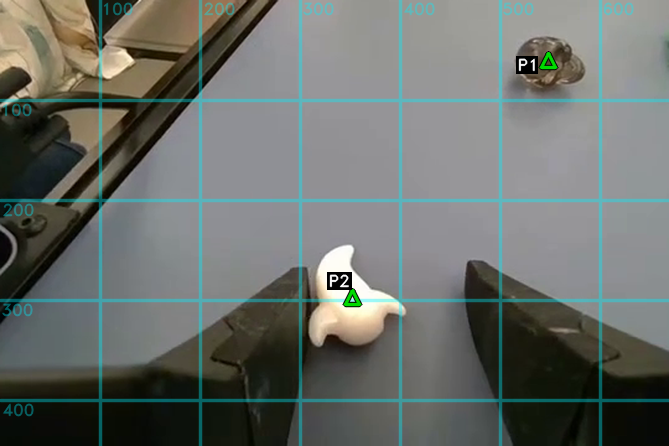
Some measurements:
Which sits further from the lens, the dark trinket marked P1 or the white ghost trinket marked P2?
dark trinket
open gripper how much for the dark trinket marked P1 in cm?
2.5
